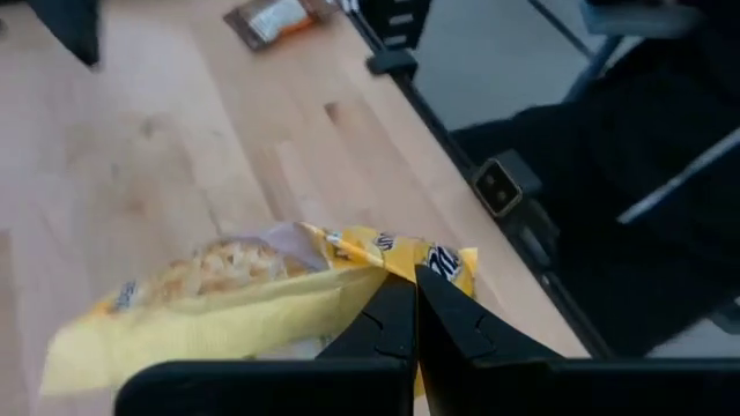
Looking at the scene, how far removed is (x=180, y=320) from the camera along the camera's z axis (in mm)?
95

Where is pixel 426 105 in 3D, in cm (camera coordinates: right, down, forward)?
(5.9, -11.8, 41.7)

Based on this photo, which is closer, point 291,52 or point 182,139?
point 182,139

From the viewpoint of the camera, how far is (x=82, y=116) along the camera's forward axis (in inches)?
13.61

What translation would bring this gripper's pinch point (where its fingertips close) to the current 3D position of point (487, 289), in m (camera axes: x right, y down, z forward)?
(0.088, 0.047, 0.211)

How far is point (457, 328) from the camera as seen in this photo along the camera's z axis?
0.067 m

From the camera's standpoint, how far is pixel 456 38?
1814mm

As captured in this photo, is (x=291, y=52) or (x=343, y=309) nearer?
(x=343, y=309)

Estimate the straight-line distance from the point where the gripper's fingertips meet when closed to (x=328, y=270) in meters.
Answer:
0.023

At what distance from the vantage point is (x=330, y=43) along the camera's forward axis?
0.442m

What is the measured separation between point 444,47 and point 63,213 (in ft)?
5.770

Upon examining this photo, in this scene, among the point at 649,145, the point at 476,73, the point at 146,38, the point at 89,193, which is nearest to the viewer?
the point at 89,193

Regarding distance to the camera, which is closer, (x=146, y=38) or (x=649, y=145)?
(x=146, y=38)

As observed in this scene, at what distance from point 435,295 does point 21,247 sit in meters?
0.344

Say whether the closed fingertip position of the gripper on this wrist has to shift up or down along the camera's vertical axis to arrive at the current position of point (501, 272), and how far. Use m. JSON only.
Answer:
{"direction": "down", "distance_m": 0.034}

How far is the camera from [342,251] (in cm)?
10.5

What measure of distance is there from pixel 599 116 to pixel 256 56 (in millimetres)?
571

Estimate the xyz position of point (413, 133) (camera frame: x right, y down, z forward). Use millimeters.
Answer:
(42, -82, 393)

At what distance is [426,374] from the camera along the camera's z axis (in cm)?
8.7

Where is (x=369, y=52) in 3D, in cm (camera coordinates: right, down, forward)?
(-0.4, -19.0, 44.5)

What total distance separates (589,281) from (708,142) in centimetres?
26.3

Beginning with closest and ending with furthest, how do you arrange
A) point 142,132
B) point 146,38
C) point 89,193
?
point 89,193 < point 142,132 < point 146,38

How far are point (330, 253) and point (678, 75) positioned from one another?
0.732 meters

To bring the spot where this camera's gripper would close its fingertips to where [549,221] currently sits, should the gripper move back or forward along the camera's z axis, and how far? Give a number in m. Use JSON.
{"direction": "forward", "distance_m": 0.207}

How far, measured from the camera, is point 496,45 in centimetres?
183.7

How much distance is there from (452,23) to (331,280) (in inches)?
80.88

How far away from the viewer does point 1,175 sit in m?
0.307
